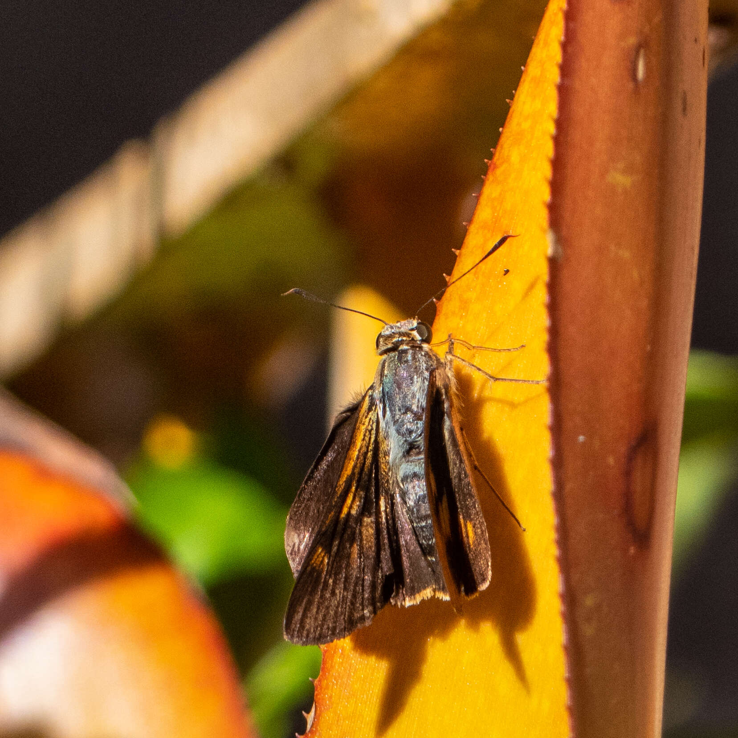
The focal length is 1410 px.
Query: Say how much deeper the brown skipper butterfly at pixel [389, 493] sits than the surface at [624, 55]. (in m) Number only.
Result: 0.021
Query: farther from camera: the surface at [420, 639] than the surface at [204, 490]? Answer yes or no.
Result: No.
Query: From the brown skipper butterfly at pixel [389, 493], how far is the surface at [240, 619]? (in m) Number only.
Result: 0.039
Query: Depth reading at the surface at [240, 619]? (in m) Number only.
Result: 0.121
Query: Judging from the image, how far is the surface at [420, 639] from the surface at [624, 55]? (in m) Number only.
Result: 0.029
